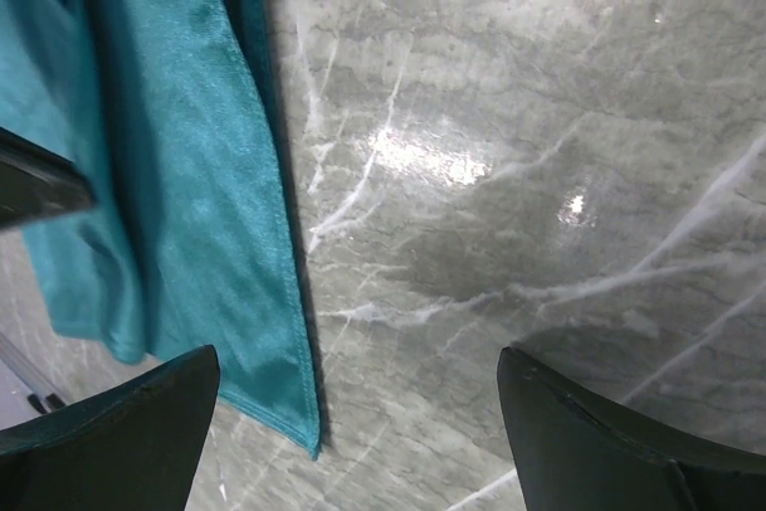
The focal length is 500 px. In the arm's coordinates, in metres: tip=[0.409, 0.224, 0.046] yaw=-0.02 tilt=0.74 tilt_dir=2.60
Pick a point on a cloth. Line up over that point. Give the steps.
Cloth: pixel (135, 88)
Going straight down, the gripper lands at: (411, 319)
Error right in the image ≈ -0.138 m
Error up in the image ≈ 0.063 m
Image right, in the arm's axes = (cos(yaw), sin(yaw)) = (cos(-0.02), sin(-0.02)) = (1.000, -0.020)
Image up, in the arm's axes = (-sin(yaw), cos(yaw)) = (0.020, 1.000)
Move = error right * image right + error up * image up = -0.138 * (1.000, -0.020) + 0.063 * (0.020, 1.000) = (-0.137, 0.066) m
New position = tip + move = (0.409, 0.224) + (-0.137, 0.066) = (0.272, 0.290) m
Length of the move = sqrt((-0.137)^2 + 0.066^2) = 0.152 m
Lined up before the move (within 0.02 m)? 0.152 >= 0.02, so no
